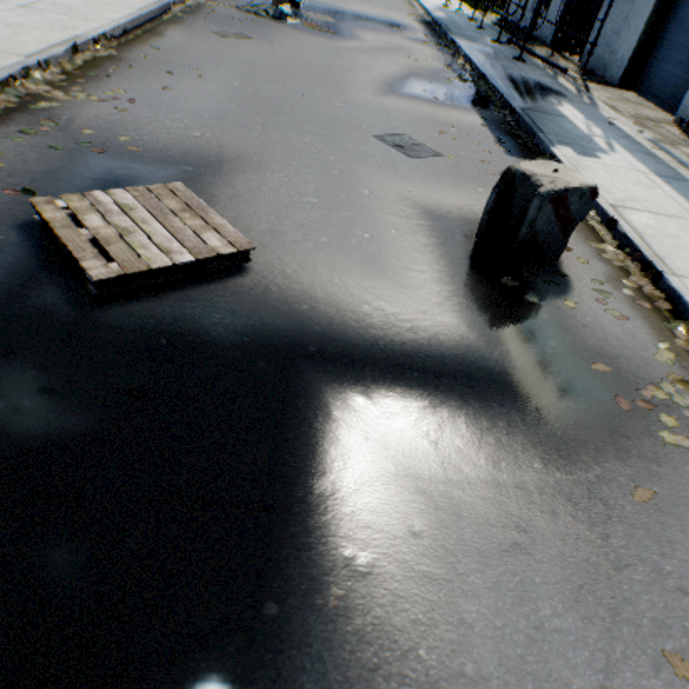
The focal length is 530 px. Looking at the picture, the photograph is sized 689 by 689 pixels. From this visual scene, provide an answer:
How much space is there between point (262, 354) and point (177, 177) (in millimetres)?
2948

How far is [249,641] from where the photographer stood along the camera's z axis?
224cm

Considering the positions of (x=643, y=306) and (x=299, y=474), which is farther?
(x=643, y=306)

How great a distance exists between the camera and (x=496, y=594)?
2591 mm

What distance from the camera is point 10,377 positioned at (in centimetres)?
317

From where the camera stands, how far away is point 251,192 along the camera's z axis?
5753 mm

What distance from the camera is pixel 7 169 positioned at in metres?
5.18

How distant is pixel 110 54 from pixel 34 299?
22.7 feet

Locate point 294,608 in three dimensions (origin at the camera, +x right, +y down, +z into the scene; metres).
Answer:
(-0.22, 1.19, 2.38)

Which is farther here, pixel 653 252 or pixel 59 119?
pixel 59 119

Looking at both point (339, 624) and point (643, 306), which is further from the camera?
point (643, 306)

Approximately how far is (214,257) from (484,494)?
2.73 m

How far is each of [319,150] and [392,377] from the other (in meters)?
4.46

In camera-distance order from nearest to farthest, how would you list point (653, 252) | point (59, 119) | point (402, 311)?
1. point (402, 311)
2. point (653, 252)
3. point (59, 119)

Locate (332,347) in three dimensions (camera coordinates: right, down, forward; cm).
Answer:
(-8, 3, 391)

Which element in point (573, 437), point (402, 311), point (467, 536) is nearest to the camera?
point (467, 536)

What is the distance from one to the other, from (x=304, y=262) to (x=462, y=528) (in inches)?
109

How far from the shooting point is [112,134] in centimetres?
631

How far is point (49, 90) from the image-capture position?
7.00m

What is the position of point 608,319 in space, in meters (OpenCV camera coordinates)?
(2.51, -0.23, 4.99)

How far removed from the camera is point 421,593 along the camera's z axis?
254 centimetres

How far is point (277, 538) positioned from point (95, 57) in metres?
8.84

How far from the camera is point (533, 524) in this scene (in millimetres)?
2963
